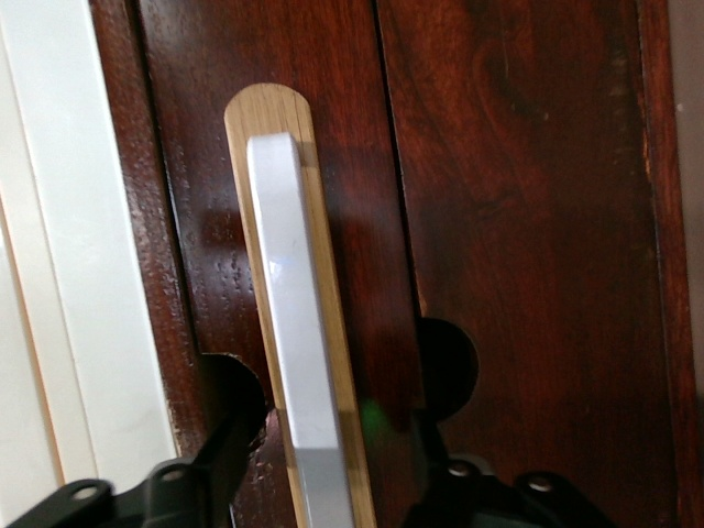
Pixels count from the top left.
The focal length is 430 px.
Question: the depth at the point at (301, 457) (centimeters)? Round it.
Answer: 13 cm

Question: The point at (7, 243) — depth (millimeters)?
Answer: 143 mm

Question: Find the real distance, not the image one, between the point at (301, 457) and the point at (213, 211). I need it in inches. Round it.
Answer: 3 in

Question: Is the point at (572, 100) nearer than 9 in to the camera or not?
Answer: yes

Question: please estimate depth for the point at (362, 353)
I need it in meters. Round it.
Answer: 0.16 m

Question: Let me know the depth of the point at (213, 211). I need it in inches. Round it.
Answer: 6 in

